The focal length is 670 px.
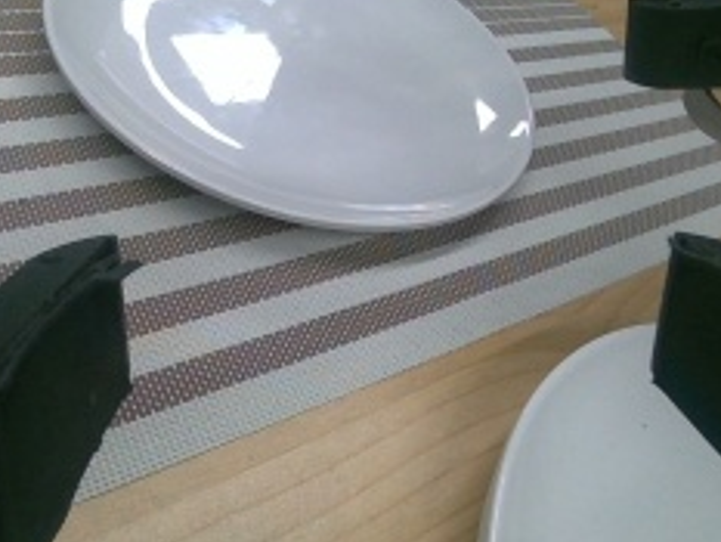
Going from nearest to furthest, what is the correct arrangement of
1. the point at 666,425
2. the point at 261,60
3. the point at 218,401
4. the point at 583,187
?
the point at 218,401, the point at 666,425, the point at 261,60, the point at 583,187

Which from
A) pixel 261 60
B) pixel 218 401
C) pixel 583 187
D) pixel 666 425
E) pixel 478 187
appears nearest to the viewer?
pixel 218 401

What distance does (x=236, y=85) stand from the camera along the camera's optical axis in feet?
0.840

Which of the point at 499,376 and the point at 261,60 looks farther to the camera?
the point at 261,60

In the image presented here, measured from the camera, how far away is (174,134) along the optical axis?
218 millimetres

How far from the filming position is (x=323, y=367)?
0.199 m

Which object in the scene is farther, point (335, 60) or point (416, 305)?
point (335, 60)

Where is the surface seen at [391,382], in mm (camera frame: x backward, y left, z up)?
(-204, -9, -33)

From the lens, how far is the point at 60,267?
8.2 cm

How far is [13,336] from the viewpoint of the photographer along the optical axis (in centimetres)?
6.8

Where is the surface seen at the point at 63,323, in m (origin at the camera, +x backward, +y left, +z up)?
(-0.075, 0.034, -0.006)

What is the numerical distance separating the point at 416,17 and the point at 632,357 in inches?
7.68

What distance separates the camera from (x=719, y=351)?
0.294 feet

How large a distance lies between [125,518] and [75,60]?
0.483ft

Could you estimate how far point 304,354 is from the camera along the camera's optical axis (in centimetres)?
19.9

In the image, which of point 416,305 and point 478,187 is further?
point 478,187

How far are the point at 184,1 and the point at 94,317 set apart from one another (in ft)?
0.751

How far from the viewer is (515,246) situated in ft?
0.857

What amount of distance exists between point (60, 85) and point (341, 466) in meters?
0.162

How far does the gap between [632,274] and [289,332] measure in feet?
0.497

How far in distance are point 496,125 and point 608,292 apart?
82 mm

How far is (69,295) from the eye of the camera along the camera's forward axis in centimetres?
7.9

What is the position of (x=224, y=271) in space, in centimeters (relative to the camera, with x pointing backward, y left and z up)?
(-20.6, 4.2, 0.0)
